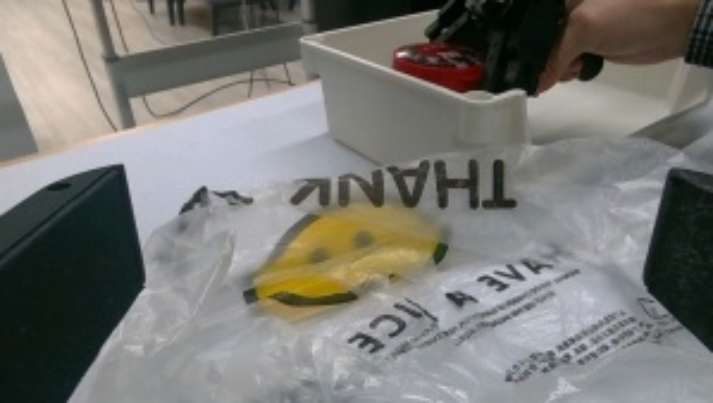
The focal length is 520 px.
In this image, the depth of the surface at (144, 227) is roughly 0.325 m.
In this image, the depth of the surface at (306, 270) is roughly 0.263 m.
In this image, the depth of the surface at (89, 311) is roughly 0.074 m.
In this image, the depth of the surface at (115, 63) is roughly 1.492 m.
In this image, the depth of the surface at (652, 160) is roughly 0.287 m.
